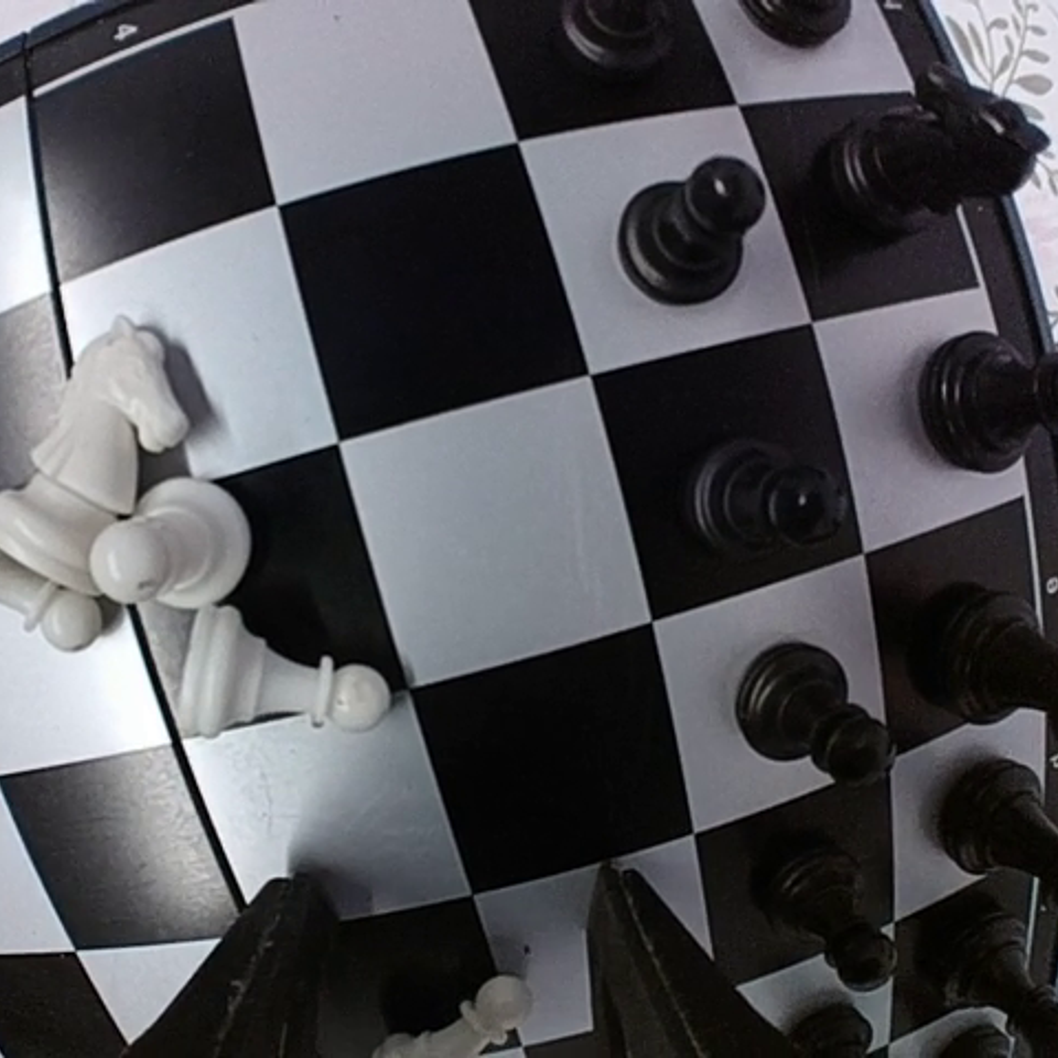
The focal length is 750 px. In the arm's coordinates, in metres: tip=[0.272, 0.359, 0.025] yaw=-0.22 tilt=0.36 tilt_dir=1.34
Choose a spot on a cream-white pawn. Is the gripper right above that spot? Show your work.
Cream-white pawn: pixel (499, 1008)
Going straight down, the gripper lands at: (452, 904)
Gap right in the picture: about 0.006 m
Gap up in the picture: about -0.016 m
Picture right, in the arm's axes = (cos(yaw), sin(yaw)) = (cos(-0.22), sin(-0.22)) = (0.976, -0.218)
Picture up, in the arm's axes = (-sin(yaw), cos(yaw)) = (0.218, 0.976)
Move = gap right * picture right + gap up * picture up = 0.006 * (0.976, -0.218) + (-0.016) * (0.218, 0.976) = (0.002, -0.017) m
Goal = tip + move = (0.272, 0.359) + (0.002, -0.017) = (0.274, 0.342) m
Distance to move = sqrt(0.002^2 + (-0.017)^2) = 0.017 m
Lined up (within 0.02 m)? 0.017 < 0.02, so yes
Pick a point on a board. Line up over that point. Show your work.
Board: pixel (353, 203)
Going straight down, the gripper lands at: (452, 904)
Gap right in the picture: about -0.011 m
Gap up in the picture: about 0.093 m
Picture right, in the arm's axes = (cos(yaw), sin(yaw)) = (cos(-0.22), sin(-0.22)) = (0.976, -0.218)
Picture up, in the arm's axes = (-sin(yaw), cos(yaw)) = (0.218, 0.976)
Move = gap right * picture right + gap up * picture up = -0.011 * (0.976, -0.218) + 0.093 * (0.218, 0.976) = (0.010, 0.093) m
Goal = tip + move = (0.272, 0.359) + (0.010, 0.093) = (0.282, 0.452) m
Distance to move = sqrt(0.010^2 + 0.093^2) = 0.094 m
Lined up to begin with (within 0.02 m)? 0.094 >= 0.02, so no
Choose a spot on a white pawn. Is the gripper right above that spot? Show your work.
White pawn: pixel (241, 682)
Going straight down, the gripper lands at: (452, 904)
Gap right in the picture: about -0.023 m
Gap up in the picture: about 0.037 m
Picture right, in the arm's axes = (cos(yaw), sin(yaw)) = (cos(-0.22), sin(-0.22)) = (0.976, -0.218)
Picture up, in the arm's axes = (-sin(yaw), cos(yaw)) = (0.218, 0.976)
Move = gap right * picture right + gap up * picture up = -0.023 * (0.976, -0.218) + 0.037 * (0.218, 0.976) = (-0.014, 0.041) m
Goal = tip + move = (0.272, 0.359) + (-0.014, 0.041) = (0.258, 0.400) m
Distance to move = sqrt((-0.014)^2 + 0.041^2) = 0.043 m
Lined up (within 0.02 m)? 0.043 >= 0.02, so no
